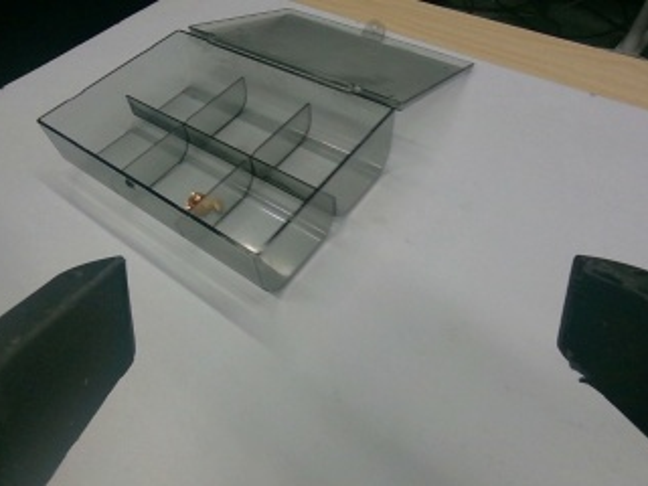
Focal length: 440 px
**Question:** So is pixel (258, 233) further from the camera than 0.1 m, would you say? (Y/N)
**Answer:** Y

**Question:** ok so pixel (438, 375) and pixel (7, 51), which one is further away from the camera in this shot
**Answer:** pixel (7, 51)

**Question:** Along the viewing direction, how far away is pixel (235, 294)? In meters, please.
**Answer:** ~0.232 m

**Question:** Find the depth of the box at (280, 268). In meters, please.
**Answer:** ~0.229 m

